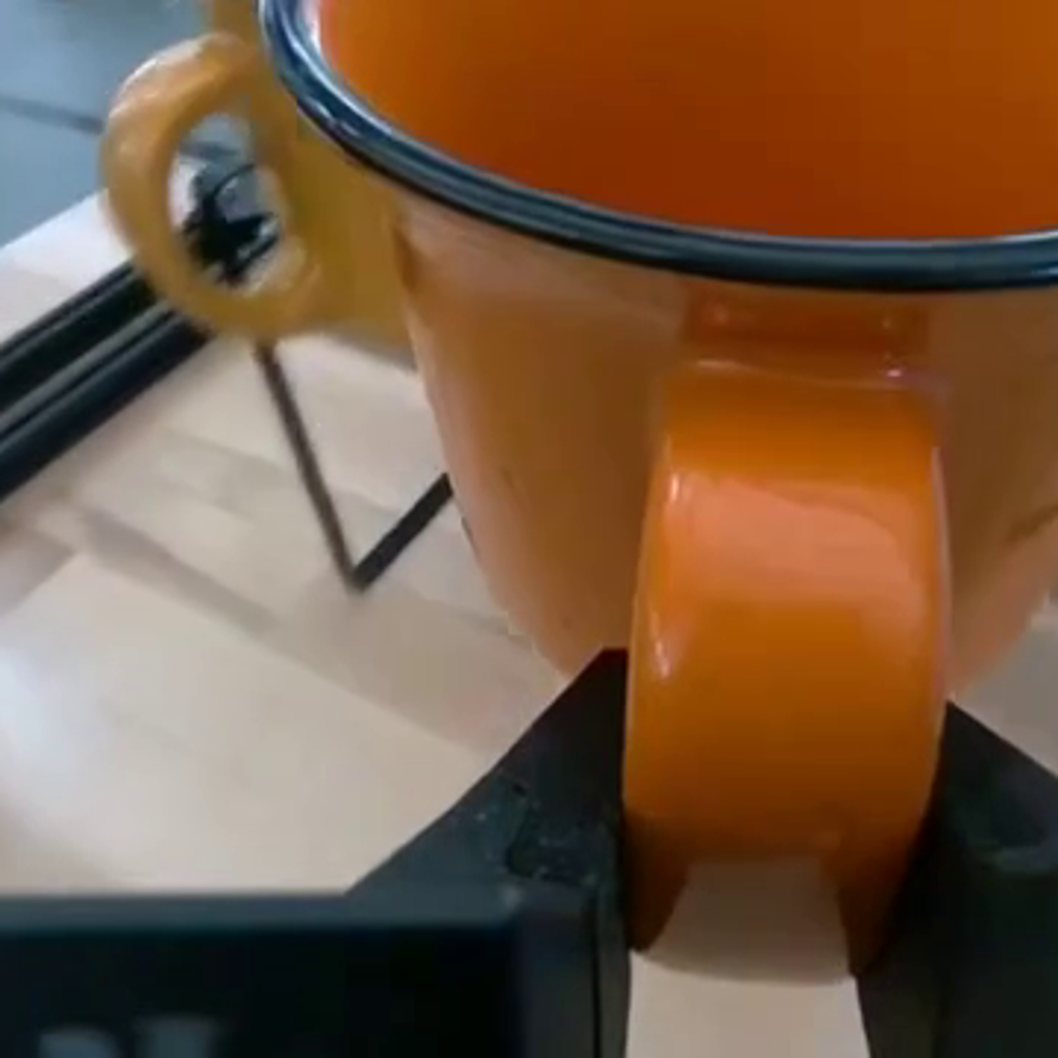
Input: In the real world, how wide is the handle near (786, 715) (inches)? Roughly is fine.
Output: 1 inch.
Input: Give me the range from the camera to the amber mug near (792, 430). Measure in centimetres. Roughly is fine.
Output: 8 centimetres.
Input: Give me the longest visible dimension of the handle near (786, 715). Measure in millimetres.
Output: 54 millimetres.
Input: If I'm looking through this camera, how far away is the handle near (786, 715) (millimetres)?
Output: 70 millimetres.
